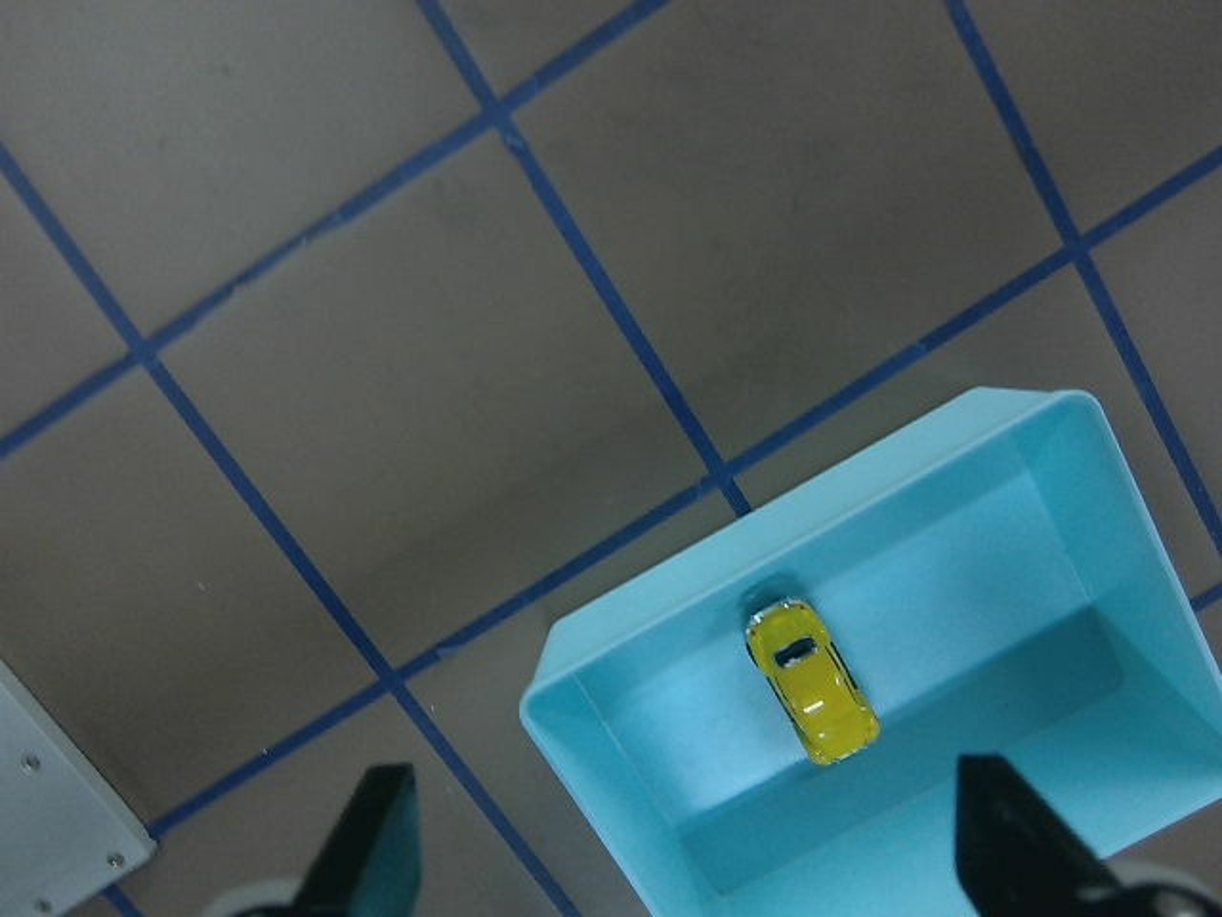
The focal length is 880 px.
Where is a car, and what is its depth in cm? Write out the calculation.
Location: (791, 648)
Edges: (768, 605), (852, 753)
Size in the image = sqrt((852 - 768)^2 + (753 - 605)^2) = 170 px
True size ≈ 10.6 cm
Distance from the camera = focal length * true size / size in the image = 880 * 10.6 / 170 = 54.9 cm
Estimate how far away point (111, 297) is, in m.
0.497
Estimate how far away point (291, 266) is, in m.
0.496
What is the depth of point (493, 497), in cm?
52.7
